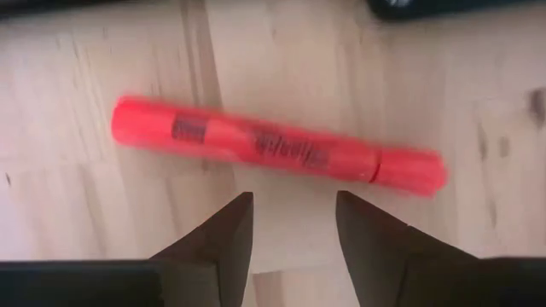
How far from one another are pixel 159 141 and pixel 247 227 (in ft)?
0.150

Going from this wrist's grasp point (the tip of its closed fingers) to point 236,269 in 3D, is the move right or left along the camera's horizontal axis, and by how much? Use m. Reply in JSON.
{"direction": "left", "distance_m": 0.020}

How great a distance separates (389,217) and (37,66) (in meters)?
0.143

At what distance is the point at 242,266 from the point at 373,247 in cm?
3.8

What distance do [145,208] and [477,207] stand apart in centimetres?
14.8

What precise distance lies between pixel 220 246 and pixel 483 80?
0.120 metres

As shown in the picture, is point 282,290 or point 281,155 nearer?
point 281,155

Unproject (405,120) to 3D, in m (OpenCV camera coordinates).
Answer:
(0.056, -0.014, 0.114)

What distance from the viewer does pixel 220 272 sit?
0.188 ft

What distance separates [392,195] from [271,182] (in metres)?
0.053

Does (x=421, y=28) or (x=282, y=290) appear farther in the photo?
(x=282, y=290)

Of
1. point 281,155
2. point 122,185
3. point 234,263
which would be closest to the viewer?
point 234,263

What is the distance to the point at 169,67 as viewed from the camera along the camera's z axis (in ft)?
0.361

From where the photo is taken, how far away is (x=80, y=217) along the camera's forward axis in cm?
12.3

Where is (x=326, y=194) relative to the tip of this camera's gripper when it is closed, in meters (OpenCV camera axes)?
(0.014, -0.002, 0.012)

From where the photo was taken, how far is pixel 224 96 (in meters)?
0.112

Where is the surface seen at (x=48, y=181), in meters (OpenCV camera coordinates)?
(-0.098, 0.011, 0.120)

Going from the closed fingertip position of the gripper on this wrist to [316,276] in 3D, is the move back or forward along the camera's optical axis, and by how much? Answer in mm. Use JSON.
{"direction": "forward", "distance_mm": 19}

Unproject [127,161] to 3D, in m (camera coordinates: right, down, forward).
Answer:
(-0.061, 0.003, 0.118)

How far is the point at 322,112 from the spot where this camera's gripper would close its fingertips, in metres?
0.038

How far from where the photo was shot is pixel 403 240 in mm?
66

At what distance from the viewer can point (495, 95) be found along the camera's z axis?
0.112 meters

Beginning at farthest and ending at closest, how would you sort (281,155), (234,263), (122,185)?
(122,185) → (281,155) → (234,263)

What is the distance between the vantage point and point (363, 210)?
8.6 cm

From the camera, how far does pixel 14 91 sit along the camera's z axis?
0.112 meters

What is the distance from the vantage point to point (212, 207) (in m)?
0.122

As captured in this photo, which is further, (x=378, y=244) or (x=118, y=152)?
(x=118, y=152)
